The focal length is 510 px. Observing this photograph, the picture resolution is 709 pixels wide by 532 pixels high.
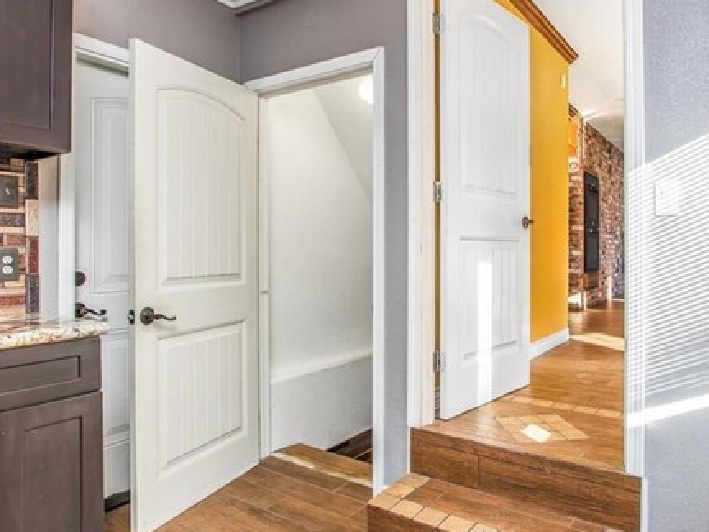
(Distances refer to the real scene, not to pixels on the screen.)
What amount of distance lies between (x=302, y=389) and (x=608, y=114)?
17.5 feet

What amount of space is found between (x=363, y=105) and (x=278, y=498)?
8.41ft

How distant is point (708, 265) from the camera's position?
154 cm

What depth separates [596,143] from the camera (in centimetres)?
697

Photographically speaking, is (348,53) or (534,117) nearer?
(348,53)

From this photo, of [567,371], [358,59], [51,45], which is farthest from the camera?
[567,371]

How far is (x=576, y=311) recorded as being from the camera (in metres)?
6.03

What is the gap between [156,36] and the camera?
261 centimetres

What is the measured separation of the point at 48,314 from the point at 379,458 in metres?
1.54

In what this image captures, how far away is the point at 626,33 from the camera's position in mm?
1641

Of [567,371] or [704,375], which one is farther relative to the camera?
[567,371]

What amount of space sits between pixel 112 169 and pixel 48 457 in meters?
1.36

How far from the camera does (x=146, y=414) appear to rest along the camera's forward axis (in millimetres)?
2244

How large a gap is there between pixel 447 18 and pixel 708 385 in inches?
71.9

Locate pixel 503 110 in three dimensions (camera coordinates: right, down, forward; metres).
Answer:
(0.79, -0.82, 2.61)

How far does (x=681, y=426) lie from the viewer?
5.22 feet

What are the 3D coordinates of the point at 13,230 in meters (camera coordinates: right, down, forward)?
(-1.35, -0.15, 2.18)

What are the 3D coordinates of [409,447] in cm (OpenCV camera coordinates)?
(25, 81, 228)

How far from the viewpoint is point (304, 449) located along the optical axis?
3131 mm

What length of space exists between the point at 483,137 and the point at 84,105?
1.88 metres

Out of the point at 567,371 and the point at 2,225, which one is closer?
the point at 2,225

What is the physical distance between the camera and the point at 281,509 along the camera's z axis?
2.39 metres

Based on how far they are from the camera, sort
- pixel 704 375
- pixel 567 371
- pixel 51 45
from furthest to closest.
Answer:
pixel 567 371 > pixel 51 45 > pixel 704 375
